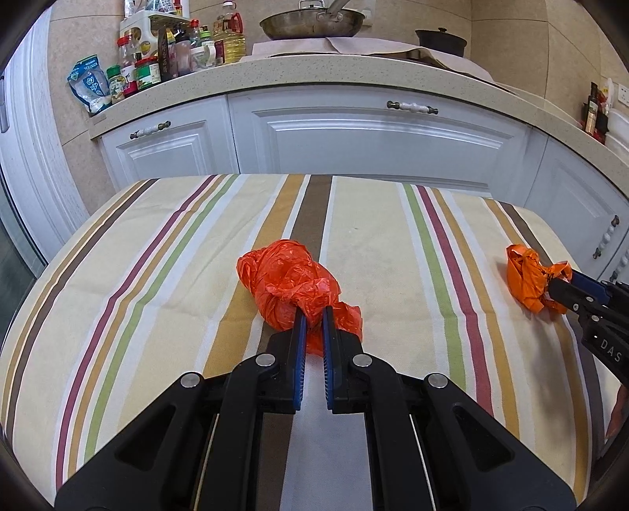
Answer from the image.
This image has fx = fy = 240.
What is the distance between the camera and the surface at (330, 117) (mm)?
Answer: 457
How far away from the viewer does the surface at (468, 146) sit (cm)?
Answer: 48.2
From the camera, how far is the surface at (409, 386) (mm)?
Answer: 71
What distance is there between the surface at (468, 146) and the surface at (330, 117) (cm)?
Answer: 35.8
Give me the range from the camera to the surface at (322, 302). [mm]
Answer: 116
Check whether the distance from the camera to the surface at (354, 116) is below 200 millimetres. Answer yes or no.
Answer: No.
